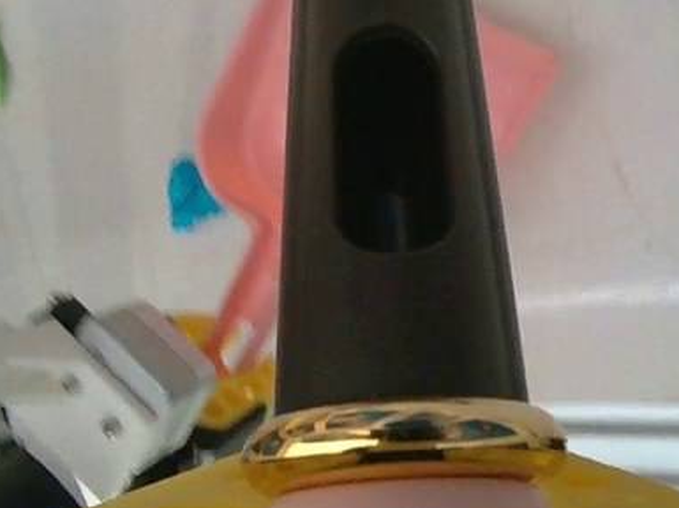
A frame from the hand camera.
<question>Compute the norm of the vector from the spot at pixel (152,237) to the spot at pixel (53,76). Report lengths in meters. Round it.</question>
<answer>roughly 0.13 meters</answer>
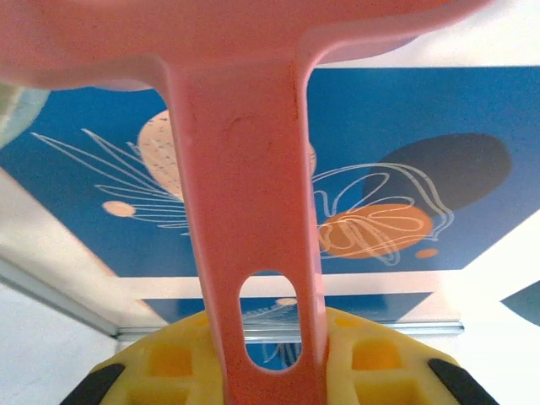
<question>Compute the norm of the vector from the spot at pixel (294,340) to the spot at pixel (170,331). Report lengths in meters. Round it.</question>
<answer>roughly 0.91 meters</answer>
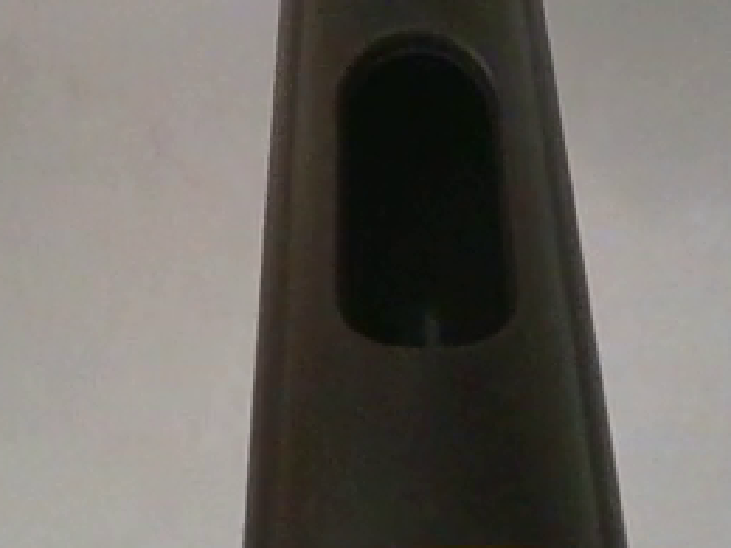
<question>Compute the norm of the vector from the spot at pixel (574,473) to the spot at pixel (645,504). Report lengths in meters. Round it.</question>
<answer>roughly 0.20 meters</answer>
